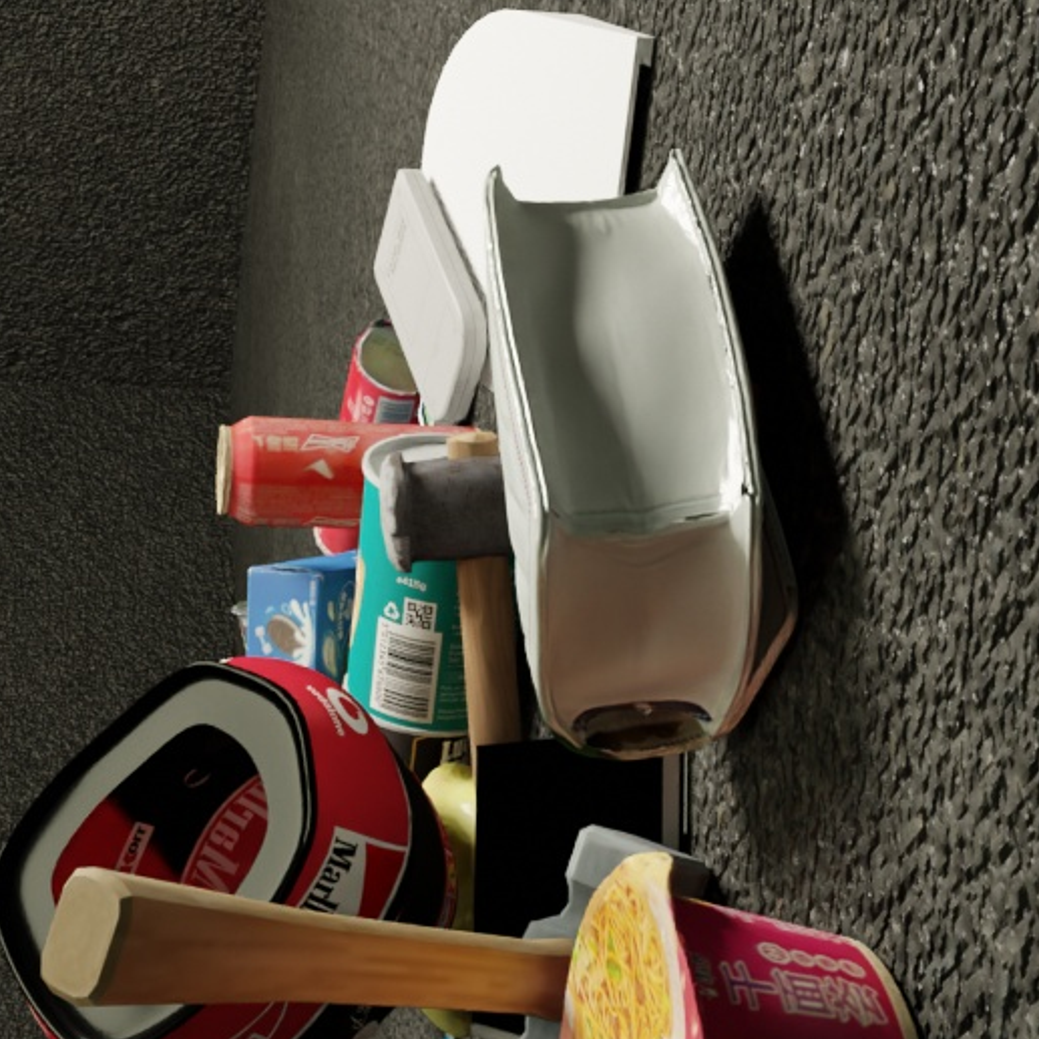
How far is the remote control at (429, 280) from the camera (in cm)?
104.1
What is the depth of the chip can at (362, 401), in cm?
141.0
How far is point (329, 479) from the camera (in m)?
1.115
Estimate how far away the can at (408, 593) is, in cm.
105.1
